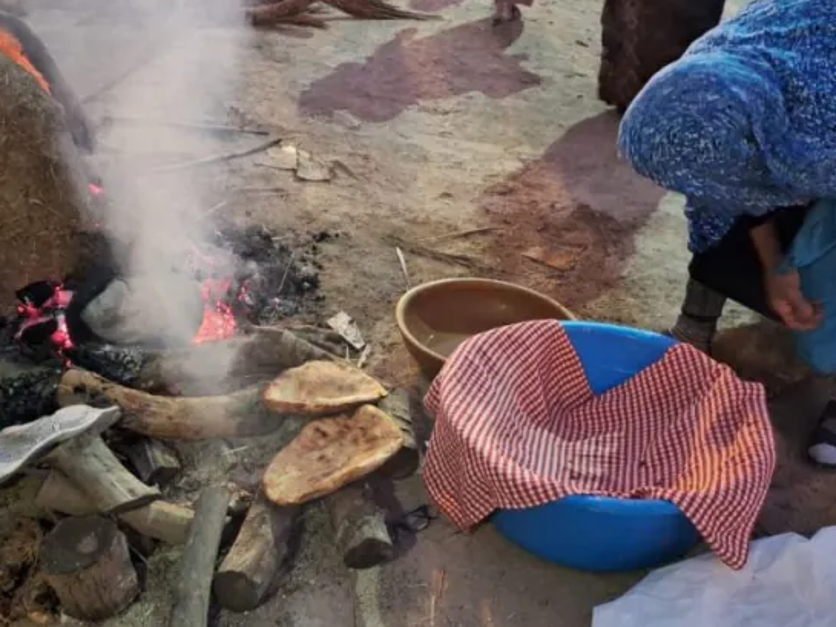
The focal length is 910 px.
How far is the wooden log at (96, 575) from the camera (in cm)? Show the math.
Edge pixels: (89, 515), (89, 621)
Physical size ≈ 26.7 cm
Size in pixels = 621 - 515 = 106 px
Distance from the camera = focal length · physical size / size in pixels = 910 · 26.7 / 106 = 229.2 cm
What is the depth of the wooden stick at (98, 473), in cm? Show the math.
Edge pixels: (68, 441), (138, 507)
Physical size ≈ 26.1 cm
Size in pixels = √((138 - 68)² + (507 - 441)²) = 96 px
Distance from the camera = focal length · physical size / size in pixels = 910 · 26.1 / 96 = 247.4 cm
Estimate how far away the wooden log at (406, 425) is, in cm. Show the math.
Edge pixels: (399, 388), (400, 480)
Physical size ≈ 28.4 cm
Size in pixels = √((400 - 399)² + (480 - 388)²) = 92 px
Distance from the camera = focal length · physical size / size in pixels = 910 · 28.4 / 92 = 280.9 cm
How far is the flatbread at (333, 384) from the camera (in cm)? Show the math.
Edge pixels: (262, 401), (379, 381)
Physical size ≈ 36.4 cm
Size in pixels = √((379 - 262)² + (401 - 381)²) = 119 px
Distance from the camera = focal length · physical size / size in pixels = 910 · 36.4 / 119 = 278.4 cm
